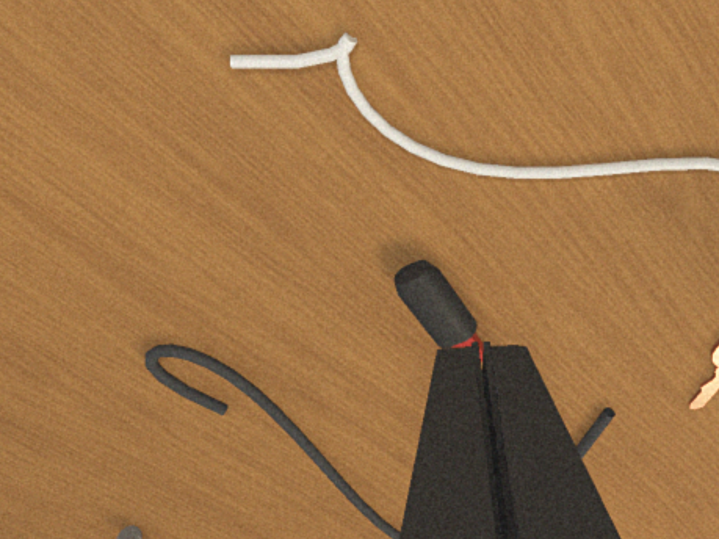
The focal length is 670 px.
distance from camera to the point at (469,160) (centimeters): 22.5
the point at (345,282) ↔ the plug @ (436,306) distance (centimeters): 3.9
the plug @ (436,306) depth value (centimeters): 25.4
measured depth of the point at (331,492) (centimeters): 37.0
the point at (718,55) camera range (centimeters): 19.5
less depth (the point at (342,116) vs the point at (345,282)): point at (342,116)
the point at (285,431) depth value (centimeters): 32.8
